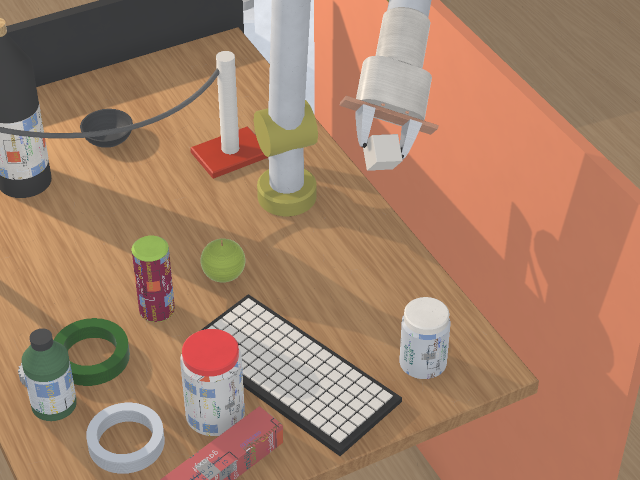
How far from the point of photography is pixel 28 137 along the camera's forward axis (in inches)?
87.39

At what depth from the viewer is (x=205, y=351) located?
1.863 meters

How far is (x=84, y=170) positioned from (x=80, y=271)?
0.790 ft

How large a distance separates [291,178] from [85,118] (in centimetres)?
40.6

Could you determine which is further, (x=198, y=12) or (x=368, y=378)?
(x=198, y=12)

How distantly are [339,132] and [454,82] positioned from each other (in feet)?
1.782

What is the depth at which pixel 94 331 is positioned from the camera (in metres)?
2.059

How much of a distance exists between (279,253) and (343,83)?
62.8cm

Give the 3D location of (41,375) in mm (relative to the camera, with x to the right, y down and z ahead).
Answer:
(-373, 182, 1888)

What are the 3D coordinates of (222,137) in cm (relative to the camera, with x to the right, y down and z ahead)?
(-16.2, -17.0, 233.5)

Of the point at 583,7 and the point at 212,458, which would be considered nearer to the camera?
the point at 212,458

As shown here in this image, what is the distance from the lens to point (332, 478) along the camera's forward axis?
1911 mm

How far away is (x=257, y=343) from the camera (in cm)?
204.2

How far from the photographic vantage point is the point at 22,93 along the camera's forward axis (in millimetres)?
2163

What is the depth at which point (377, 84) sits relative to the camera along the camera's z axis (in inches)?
71.44

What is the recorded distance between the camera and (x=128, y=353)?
203.0cm

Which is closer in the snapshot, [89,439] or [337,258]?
[89,439]
